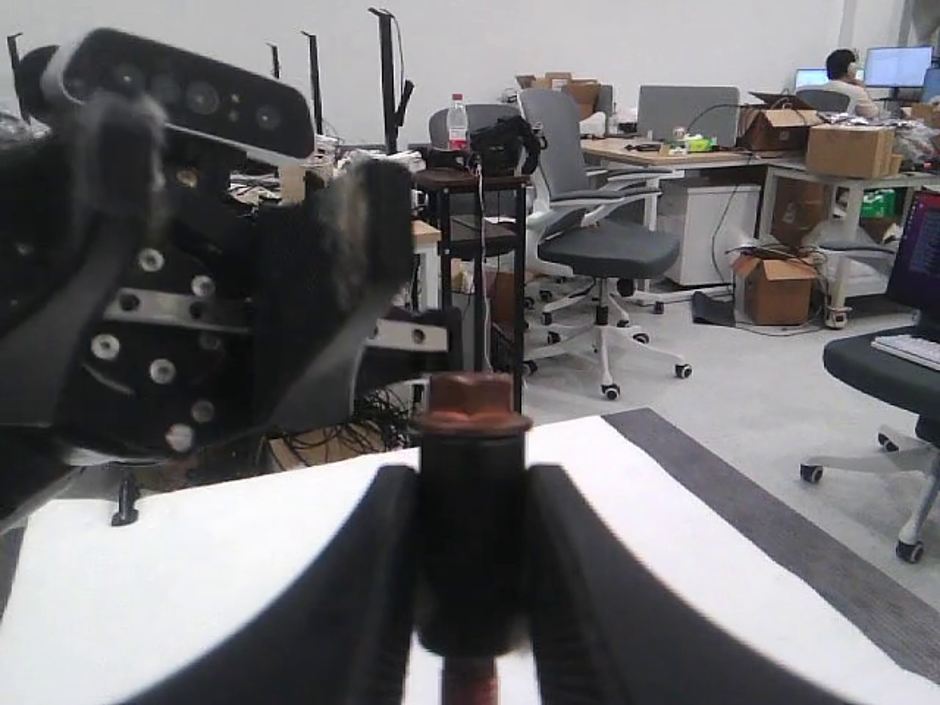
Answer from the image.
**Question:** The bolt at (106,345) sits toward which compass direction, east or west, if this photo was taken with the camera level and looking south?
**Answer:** east

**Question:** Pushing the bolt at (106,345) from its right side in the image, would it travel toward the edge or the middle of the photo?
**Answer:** the edge

